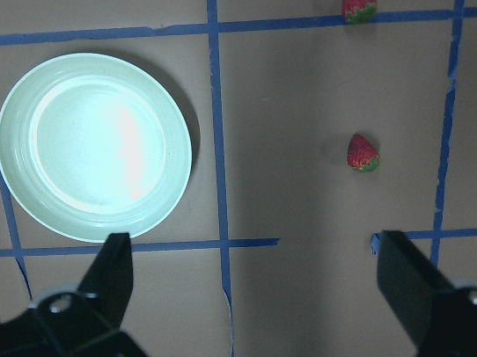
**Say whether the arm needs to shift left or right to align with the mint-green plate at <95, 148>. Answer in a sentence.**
The side of the gripper that the mint-green plate at <95, 148> is on is the left.

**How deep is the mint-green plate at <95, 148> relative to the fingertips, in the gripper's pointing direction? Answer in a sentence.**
Only counting the approach direction, the mint-green plate at <95, 148> is forward of the fingertip plane by 273 millimetres.

